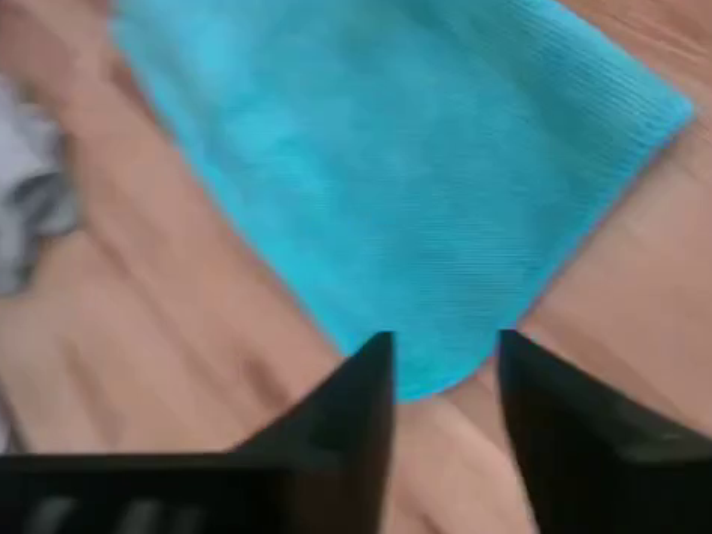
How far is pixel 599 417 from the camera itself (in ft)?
0.207

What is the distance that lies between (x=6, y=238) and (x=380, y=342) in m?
0.397

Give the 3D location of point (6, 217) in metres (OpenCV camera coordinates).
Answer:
(-0.242, -0.035, 0.365)

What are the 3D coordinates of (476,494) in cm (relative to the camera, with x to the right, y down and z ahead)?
(4.5, 8.4, 17.6)

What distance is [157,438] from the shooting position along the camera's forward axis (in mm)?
309

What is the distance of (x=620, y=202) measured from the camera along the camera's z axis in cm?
14.0

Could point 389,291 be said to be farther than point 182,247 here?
No

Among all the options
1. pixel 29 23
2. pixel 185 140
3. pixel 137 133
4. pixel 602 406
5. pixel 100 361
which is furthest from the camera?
pixel 29 23

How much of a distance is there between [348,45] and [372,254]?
85 mm

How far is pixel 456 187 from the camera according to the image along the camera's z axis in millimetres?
172

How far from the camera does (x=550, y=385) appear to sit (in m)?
0.074

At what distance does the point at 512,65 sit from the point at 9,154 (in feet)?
1.115

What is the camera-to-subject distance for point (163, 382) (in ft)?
0.987

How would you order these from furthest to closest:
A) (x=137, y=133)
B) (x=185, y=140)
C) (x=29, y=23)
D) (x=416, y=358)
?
(x=29, y=23), (x=137, y=133), (x=185, y=140), (x=416, y=358)

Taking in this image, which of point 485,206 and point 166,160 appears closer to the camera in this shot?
point 485,206

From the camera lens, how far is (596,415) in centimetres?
6.4

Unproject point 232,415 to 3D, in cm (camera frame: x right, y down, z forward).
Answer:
(-6.3, 7.8, 26.2)

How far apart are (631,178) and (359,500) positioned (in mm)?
121

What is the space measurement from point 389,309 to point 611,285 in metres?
0.083

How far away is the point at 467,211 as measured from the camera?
170 mm

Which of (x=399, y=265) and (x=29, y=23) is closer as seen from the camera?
(x=399, y=265)

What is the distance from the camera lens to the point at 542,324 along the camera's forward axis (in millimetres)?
157

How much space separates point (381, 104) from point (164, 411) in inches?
8.81
